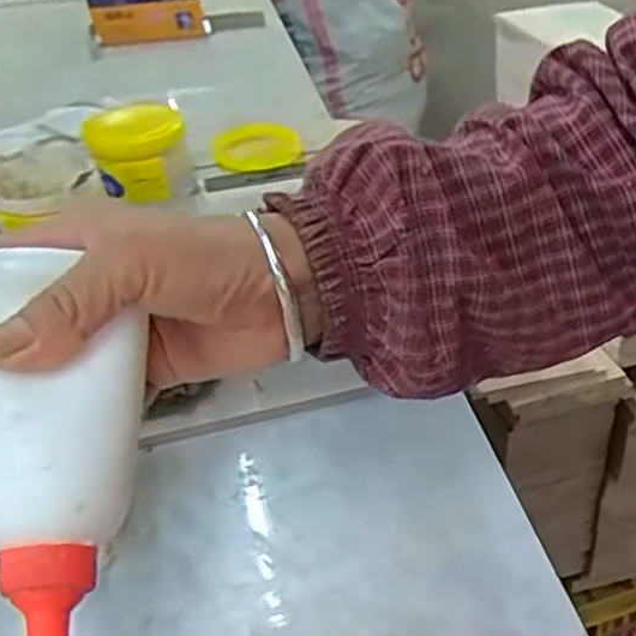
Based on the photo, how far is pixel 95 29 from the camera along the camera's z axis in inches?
44.51

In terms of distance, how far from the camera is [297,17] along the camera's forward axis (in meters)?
2.173

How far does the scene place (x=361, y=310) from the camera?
325 millimetres

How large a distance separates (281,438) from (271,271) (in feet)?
0.612

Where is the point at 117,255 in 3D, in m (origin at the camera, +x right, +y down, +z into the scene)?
(-0.063, -0.018, 0.290)

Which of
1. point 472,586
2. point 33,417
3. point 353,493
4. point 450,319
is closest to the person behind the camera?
point 33,417

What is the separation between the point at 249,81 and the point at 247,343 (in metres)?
0.894

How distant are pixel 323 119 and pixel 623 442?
0.727 metres

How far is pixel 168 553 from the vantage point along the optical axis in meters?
0.413

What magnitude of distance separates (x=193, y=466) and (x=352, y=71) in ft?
6.128

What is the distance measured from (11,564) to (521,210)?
0.224 m

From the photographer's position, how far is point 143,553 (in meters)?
0.414

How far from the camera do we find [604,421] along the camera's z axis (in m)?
0.673

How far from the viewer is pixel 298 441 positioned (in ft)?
1.566

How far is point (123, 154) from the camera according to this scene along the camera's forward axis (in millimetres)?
722

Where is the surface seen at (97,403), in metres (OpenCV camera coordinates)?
(-0.072, 0.031, 0.290)

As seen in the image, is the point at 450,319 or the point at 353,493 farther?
the point at 353,493

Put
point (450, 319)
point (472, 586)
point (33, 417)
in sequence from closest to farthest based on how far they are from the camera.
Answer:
point (33, 417)
point (450, 319)
point (472, 586)

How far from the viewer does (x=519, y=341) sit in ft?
1.114

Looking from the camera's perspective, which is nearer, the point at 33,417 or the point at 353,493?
the point at 33,417

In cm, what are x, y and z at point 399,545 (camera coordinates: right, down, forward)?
(4.1, 11.6, 40.4)

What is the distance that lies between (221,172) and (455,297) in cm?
50.3
